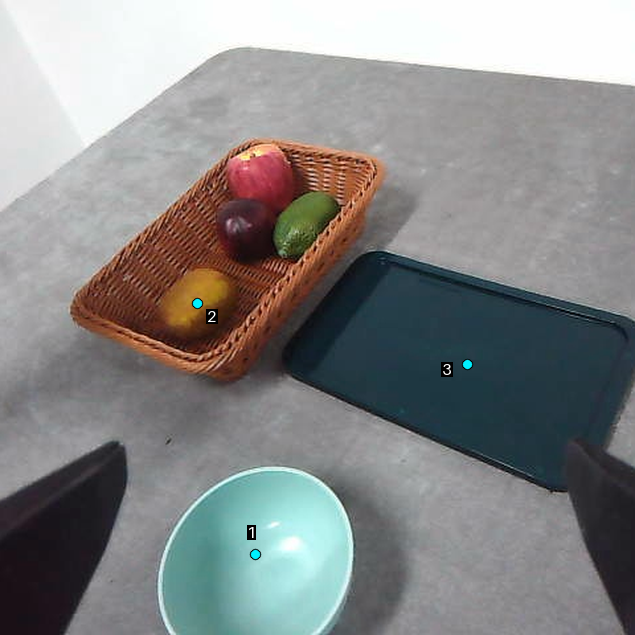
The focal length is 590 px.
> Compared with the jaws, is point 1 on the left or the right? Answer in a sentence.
I'm going with left.
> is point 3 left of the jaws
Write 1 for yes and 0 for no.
0
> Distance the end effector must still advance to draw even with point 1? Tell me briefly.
Estimated 0.216m.
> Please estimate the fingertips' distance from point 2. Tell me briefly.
Close to 0.425m.
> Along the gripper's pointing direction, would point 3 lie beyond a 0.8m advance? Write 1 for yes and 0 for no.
0
